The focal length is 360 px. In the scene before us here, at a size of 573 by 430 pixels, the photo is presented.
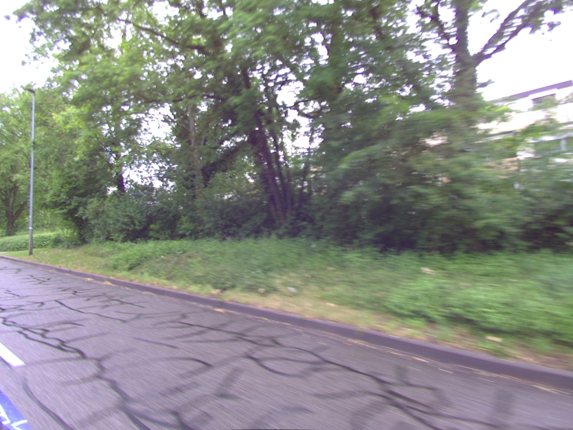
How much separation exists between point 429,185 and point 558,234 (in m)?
3.00

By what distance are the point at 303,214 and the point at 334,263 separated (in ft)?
15.1

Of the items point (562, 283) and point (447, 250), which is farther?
point (447, 250)

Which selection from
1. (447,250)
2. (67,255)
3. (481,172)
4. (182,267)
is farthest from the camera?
(67,255)

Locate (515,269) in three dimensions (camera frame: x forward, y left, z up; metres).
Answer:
(6.02, -3.76, -0.87)

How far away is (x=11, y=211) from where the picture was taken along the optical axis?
3193 cm

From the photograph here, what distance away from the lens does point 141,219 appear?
1596 centimetres

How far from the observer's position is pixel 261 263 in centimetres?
796

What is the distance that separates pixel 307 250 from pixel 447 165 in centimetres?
419

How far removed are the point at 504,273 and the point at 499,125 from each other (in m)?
4.45

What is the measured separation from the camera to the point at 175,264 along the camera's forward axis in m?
9.54

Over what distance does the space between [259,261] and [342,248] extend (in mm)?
2025

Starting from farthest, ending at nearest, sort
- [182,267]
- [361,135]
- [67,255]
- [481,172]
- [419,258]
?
[67,255] > [182,267] > [361,135] > [419,258] > [481,172]

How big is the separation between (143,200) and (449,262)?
1466cm

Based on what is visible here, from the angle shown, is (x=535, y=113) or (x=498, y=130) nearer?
(x=535, y=113)

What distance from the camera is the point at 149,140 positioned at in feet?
48.2

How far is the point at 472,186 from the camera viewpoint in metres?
6.28

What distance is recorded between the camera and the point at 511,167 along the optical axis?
6052 millimetres

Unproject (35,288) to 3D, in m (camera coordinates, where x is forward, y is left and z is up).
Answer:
(8.77, 6.32, -1.80)

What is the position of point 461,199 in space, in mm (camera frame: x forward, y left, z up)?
(6836, -3282, 278)

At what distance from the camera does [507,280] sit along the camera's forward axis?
5.64m

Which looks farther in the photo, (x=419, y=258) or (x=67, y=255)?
(x=67, y=255)

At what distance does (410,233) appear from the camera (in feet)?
26.6
